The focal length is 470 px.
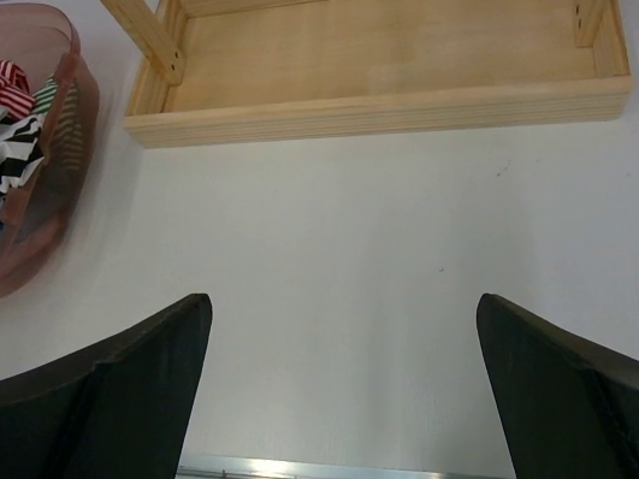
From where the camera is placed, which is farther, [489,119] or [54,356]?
[54,356]

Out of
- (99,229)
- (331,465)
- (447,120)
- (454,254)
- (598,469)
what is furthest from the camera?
(99,229)

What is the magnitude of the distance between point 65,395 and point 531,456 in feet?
0.320

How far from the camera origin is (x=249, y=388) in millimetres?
475

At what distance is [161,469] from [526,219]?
1.424 ft

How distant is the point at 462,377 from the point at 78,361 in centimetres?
39.0

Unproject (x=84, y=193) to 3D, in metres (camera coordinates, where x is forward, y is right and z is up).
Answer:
(0.636, -0.308, 0.061)

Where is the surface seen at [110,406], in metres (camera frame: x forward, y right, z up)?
(0.090, -0.039, -0.031)

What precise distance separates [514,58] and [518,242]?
0.751 ft

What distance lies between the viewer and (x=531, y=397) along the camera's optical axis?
0.104m

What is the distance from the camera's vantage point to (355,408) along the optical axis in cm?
44.1

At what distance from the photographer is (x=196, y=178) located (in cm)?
59.5

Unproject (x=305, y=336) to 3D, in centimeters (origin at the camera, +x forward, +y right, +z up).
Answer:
(48.1, -1.4, -9.9)

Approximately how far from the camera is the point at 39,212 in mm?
556

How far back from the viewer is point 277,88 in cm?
61.1

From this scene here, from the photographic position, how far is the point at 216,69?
65.3 centimetres

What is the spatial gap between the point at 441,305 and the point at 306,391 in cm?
15.6

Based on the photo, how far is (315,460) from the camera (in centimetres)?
43.3

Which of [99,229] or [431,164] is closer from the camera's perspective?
[431,164]

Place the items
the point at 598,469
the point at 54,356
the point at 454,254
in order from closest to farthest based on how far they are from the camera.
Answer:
the point at 598,469 → the point at 454,254 → the point at 54,356

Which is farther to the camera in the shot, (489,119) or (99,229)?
(99,229)

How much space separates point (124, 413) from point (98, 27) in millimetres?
825

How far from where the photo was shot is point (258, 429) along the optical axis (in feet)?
1.503
